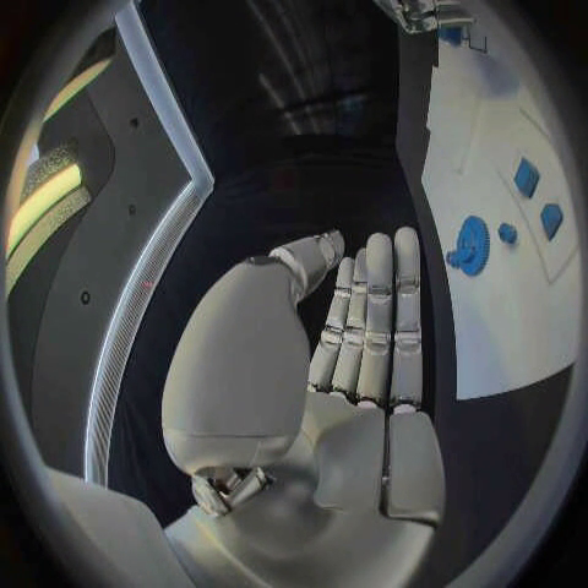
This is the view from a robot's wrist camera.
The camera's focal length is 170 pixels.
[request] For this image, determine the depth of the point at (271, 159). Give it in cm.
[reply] 108.5 cm
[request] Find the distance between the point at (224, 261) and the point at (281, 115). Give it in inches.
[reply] 32.8 in
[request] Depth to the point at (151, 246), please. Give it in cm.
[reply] 103.1 cm
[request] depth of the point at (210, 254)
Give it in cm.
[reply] 96.0 cm
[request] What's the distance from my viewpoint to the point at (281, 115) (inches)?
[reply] 32.7 in
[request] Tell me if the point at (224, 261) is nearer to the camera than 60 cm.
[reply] no
